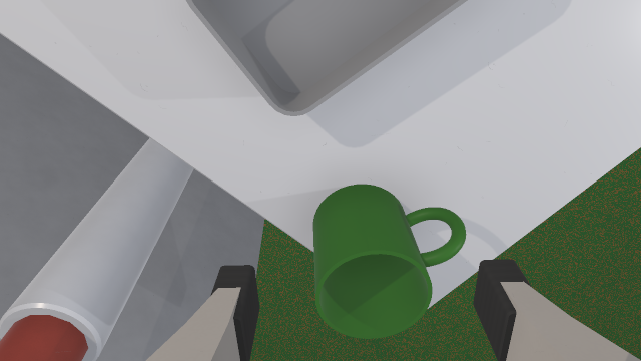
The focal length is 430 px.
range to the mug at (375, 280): 357 millimetres
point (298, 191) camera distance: 350 millimetres
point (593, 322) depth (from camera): 1358 millimetres
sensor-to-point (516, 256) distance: 1222 millimetres
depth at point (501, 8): 289 millimetres
